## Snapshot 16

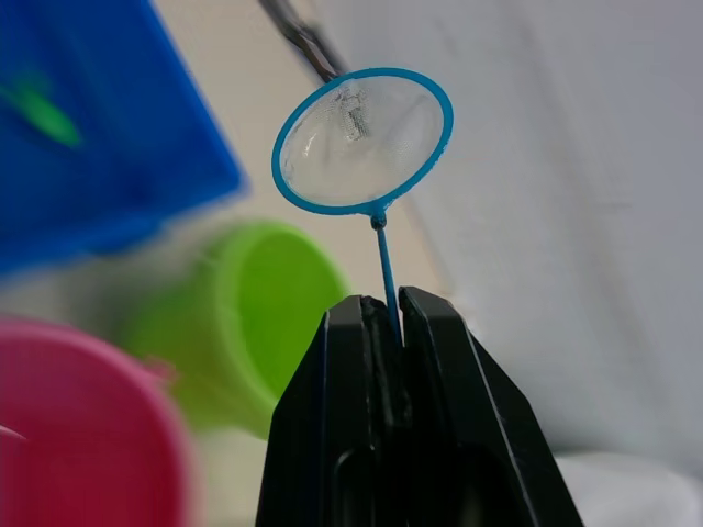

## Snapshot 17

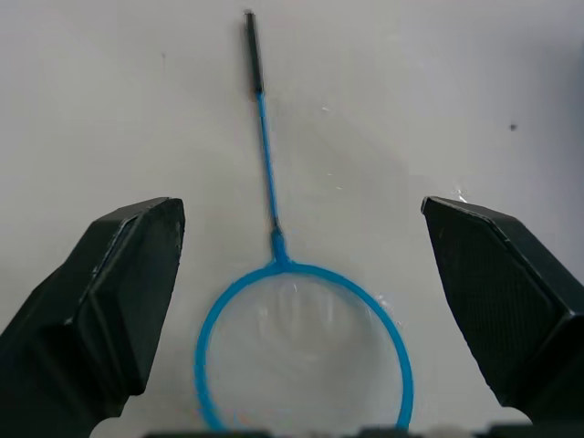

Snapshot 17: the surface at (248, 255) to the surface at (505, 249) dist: 8.4 centimeters
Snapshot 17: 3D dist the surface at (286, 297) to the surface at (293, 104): 8.3 centimeters
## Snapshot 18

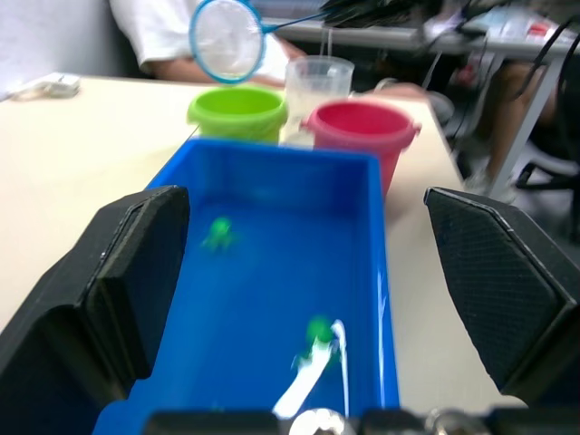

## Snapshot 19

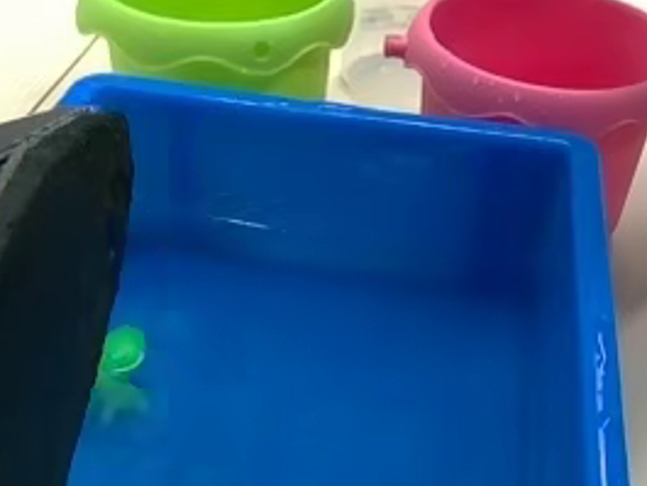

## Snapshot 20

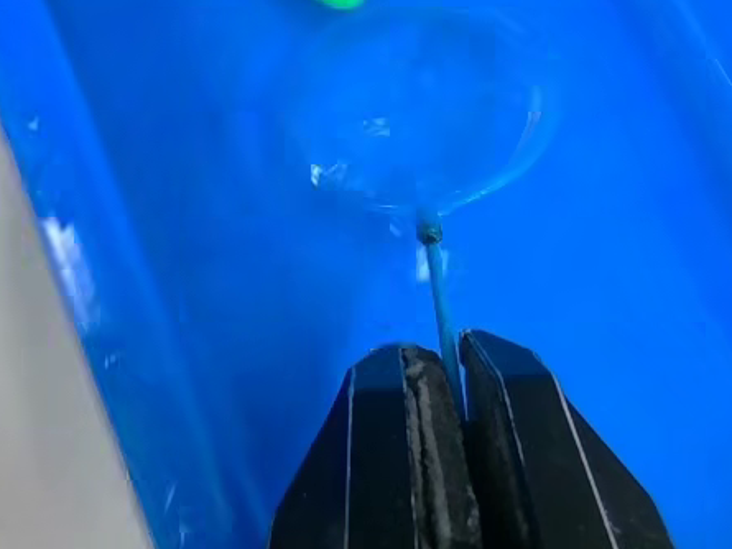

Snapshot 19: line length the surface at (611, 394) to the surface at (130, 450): 14.2 centimeters
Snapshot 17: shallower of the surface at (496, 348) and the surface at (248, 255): the surface at (496, 348)
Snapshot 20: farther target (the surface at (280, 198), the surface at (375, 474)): the surface at (280, 198)
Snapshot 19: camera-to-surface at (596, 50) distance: 37.4 centimeters
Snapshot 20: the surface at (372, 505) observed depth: 6.0 centimeters
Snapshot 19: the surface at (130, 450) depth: 28.9 centimeters
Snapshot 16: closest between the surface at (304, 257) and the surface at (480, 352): the surface at (480, 352)
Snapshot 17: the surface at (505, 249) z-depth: 6.6 centimeters
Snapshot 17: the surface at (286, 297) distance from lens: 12.7 centimeters
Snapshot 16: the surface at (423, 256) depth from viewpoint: 59.5 centimeters
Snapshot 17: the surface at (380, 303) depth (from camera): 12.5 centimeters
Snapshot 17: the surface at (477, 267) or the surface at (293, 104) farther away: the surface at (293, 104)
